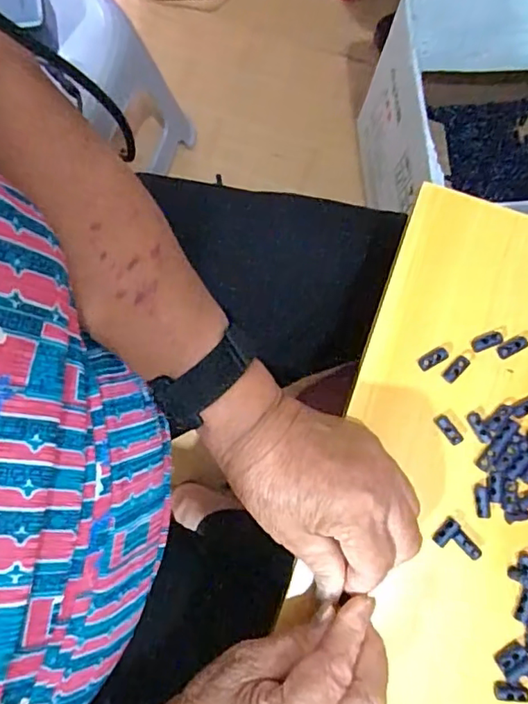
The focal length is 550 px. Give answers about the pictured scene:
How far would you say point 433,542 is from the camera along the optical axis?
34.0cm

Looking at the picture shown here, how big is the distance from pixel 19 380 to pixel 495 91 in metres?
0.921

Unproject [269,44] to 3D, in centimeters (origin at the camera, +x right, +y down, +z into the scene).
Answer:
(0.8, -53.5, 93.8)

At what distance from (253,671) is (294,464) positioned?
0.108 m

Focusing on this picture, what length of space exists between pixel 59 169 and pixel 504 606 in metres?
0.344

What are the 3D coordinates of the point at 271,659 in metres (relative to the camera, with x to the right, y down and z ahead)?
(0.003, 0.161, 0.294)

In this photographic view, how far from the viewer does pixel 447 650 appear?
1.097ft

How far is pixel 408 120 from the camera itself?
0.656m

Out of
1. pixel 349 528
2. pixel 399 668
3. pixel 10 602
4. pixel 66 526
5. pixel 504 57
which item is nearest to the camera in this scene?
pixel 10 602

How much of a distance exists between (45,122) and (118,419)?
5.74 inches

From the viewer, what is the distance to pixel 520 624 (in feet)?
1.095

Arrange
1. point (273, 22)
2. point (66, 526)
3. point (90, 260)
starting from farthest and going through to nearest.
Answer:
point (273, 22) → point (90, 260) → point (66, 526)

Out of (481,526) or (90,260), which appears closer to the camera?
(90,260)

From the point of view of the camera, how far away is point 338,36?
0.922 m

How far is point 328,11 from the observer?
3.008ft

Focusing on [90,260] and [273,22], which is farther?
[273,22]

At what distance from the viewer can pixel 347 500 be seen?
0.921 feet

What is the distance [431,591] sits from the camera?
13.30 inches

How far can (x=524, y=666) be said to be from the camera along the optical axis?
32.9cm

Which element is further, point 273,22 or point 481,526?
point 273,22

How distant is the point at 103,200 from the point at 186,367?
0.306 ft

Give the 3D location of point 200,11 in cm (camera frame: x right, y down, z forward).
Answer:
(-11.0, -58.7, 92.4)

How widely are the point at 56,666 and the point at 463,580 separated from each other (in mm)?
231
